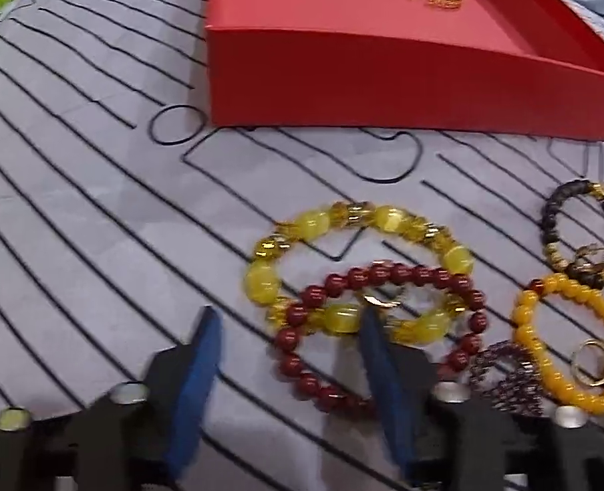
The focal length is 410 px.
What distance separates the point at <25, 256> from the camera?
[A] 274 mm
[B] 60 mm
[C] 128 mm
[C] 128 mm
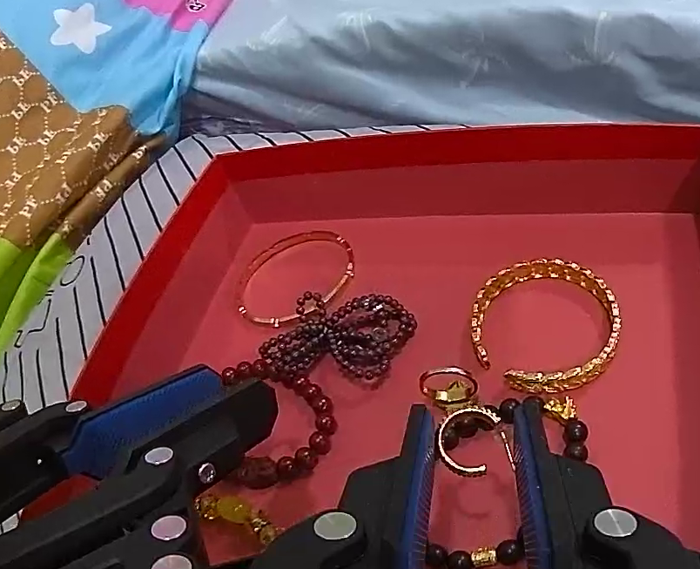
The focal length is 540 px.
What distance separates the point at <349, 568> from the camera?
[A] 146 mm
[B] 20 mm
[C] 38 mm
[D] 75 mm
[D] 75 mm
